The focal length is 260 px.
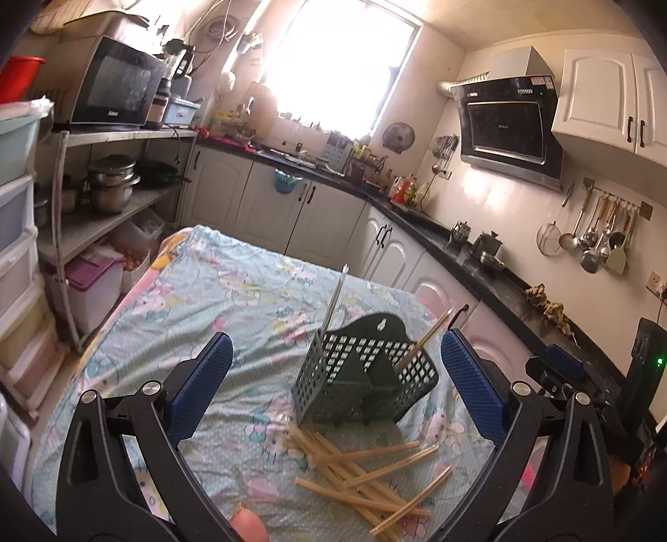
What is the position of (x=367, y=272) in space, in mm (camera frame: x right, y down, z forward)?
(202, 38, 1482)

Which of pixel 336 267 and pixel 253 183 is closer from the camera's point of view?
pixel 253 183

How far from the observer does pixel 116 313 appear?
11.70 inches

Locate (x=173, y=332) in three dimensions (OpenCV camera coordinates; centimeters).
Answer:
(-24.2, 10.1, 32.6)

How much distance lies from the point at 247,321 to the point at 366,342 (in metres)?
0.219

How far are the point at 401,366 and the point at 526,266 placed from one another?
1.106 metres

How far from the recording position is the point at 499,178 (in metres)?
1.298

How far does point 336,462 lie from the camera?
251 mm

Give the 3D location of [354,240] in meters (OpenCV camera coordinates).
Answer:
(0.150, -0.174, 1.776)

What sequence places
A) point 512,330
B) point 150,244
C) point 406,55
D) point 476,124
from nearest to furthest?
point 512,330 → point 150,244 → point 476,124 → point 406,55

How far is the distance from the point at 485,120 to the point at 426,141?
0.933 metres

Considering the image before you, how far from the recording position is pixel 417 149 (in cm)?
211.4

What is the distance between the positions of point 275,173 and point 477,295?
1.303m

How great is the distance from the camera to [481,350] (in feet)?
2.102

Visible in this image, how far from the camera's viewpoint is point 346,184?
172.2cm

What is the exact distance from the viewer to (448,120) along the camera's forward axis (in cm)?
190.9

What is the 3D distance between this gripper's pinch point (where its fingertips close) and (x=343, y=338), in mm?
205

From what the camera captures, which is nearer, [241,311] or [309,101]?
[241,311]

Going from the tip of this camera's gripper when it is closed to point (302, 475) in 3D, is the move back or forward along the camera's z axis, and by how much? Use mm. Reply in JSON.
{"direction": "forward", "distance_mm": 94}

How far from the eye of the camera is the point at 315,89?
72.50 inches

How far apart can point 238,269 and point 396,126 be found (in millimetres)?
2050

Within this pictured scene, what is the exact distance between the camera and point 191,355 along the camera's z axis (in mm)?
312

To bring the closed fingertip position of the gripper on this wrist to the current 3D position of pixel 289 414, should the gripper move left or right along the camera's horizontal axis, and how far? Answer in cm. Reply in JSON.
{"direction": "left", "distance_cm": 5.8}

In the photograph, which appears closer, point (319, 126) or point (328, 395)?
point (328, 395)

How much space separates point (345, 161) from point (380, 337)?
2004 mm

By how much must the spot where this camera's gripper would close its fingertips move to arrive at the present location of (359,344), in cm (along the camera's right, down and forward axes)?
(3.6, 7.2, 20.5)

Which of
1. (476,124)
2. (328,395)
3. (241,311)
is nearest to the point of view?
(328,395)
